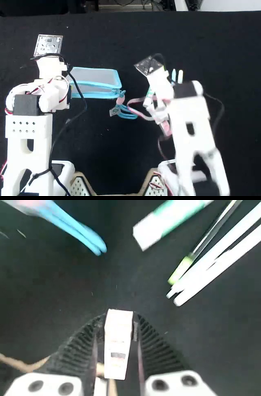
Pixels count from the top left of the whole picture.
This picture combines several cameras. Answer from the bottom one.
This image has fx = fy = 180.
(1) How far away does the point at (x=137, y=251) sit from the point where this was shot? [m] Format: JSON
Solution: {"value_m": 0.196}
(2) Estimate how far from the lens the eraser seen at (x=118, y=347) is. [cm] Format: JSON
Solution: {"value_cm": 12.9}
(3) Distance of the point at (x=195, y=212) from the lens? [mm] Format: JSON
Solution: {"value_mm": 184}
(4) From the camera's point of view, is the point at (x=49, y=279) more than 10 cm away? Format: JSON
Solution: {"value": true}
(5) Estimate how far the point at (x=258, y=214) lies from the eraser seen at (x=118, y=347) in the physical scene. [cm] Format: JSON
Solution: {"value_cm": 18.6}
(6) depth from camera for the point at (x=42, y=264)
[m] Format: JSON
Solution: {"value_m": 0.199}
